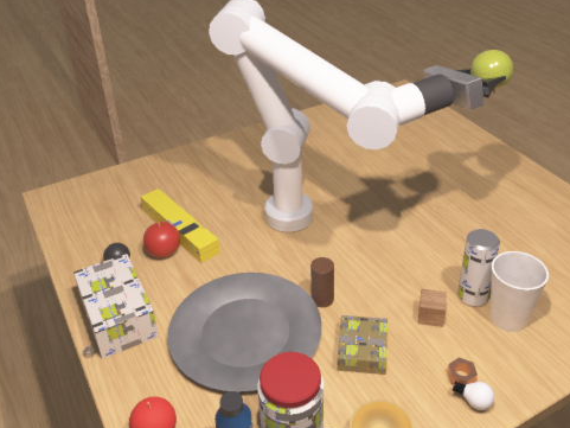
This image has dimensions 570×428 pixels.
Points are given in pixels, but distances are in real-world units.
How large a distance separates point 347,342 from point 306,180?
478 millimetres

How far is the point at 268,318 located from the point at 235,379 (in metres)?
0.136

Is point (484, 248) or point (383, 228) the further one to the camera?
point (383, 228)

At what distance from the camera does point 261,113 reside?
115.6 centimetres

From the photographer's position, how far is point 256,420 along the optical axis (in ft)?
3.165

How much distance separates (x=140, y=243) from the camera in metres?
1.276

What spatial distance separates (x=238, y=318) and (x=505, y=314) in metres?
0.436

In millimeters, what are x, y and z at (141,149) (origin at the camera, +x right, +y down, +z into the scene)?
(-625, -280, 2844)

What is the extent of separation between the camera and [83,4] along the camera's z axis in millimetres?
2312

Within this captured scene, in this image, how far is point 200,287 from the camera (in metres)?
1.155

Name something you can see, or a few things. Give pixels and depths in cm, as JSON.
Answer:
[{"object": "box", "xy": [363, 345], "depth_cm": 102.3}, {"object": "jar", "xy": [290, 396], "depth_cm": 85.4}, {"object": "bulb", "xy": [475, 394], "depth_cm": 94.2}, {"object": "block", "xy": [431, 307], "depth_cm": 106.3}]

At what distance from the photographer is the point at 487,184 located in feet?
4.551

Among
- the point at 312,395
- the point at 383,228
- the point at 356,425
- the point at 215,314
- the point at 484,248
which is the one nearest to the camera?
the point at 312,395

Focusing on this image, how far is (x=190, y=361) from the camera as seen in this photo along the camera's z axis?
1.036 m

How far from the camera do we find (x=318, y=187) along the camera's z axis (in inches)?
55.04

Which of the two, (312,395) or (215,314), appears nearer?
(312,395)

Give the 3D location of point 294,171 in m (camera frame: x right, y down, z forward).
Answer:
(0.018, -0.080, 1.220)

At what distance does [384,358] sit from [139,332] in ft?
1.281
